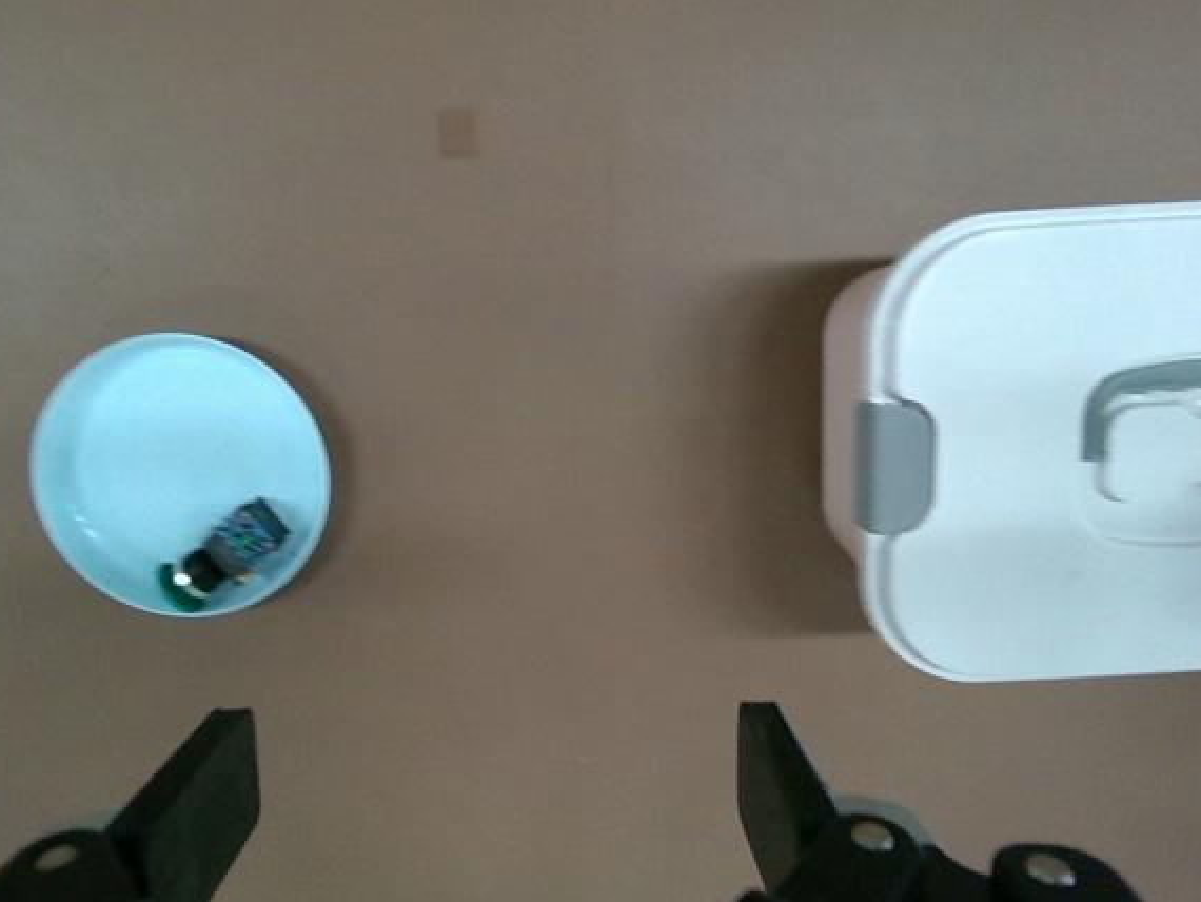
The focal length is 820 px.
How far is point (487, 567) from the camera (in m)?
0.55
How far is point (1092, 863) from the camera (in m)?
0.10
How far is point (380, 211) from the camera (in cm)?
51.3
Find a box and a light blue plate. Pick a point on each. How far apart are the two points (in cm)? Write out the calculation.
Box: at (1052, 530), depth ≈ 40.4 cm
Light blue plate: at (138, 452), depth ≈ 52.9 cm
Difference across the image ≈ 52.1 cm
Depth difference = 52.9 − 40.4 = 12.5 cm
Distance = √(difference across the image² + depth difference²) = √(52.1² + 12.5²) = 53.6 cm
